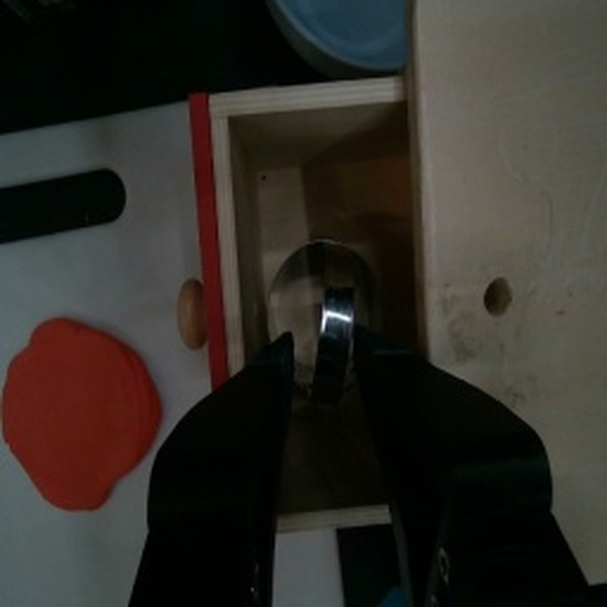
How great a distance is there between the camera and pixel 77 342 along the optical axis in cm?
21.9

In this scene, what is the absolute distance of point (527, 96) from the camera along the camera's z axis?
11.2 centimetres

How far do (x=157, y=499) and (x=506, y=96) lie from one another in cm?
12.4

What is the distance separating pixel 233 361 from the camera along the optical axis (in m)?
0.127

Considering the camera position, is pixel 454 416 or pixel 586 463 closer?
pixel 454 416

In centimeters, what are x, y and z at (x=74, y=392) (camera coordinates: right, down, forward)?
(-13.5, 4.0, 22.0)

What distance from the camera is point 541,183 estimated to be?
11.3 cm

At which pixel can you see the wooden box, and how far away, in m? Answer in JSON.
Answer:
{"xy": [508, 214], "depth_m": 0.113}

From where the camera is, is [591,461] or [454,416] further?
[591,461]

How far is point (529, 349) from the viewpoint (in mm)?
116

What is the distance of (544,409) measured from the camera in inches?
4.61

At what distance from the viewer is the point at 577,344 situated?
0.383 feet

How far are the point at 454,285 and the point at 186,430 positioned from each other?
0.083m

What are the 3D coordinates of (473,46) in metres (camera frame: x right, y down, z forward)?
(0.052, -0.058, 0.111)

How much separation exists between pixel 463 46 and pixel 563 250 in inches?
2.22

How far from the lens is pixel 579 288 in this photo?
0.116m

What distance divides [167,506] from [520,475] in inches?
2.67
